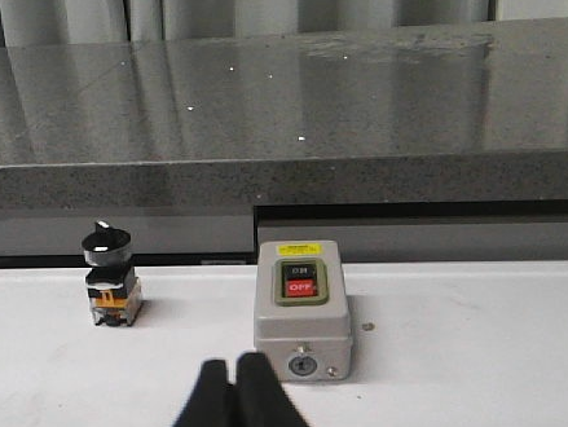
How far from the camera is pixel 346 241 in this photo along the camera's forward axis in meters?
0.530

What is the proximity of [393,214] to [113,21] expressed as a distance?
2.342 feet

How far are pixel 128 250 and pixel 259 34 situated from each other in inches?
28.69

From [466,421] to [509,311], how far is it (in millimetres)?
122

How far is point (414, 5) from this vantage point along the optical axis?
1071 mm

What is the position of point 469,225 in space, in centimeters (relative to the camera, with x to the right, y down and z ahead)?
(14.5, 1.0, 52.0)

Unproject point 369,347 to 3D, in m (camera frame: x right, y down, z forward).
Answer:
(0.056, 0.089, 0.428)

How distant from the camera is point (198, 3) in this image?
1.060 m

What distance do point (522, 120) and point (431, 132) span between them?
0.254ft

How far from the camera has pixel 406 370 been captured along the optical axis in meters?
0.405

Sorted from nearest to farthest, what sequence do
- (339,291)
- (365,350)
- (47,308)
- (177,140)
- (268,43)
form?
(339,291)
(365,350)
(47,308)
(177,140)
(268,43)

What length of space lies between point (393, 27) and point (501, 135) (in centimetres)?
59.4

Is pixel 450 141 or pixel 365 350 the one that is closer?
pixel 365 350

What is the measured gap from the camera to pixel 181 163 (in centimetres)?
49.1

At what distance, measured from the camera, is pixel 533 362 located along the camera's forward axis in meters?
0.411

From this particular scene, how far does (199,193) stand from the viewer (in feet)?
1.642

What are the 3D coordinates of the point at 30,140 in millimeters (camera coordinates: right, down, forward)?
(-228, -66, 560)

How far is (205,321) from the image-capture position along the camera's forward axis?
1.508 feet

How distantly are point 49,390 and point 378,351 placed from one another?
0.700 ft

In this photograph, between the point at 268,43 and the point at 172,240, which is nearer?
the point at 172,240

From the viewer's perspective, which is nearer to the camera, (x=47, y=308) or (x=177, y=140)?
(x=47, y=308)

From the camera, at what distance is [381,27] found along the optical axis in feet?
3.529

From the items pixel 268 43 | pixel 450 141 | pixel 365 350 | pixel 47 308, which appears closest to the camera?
pixel 365 350
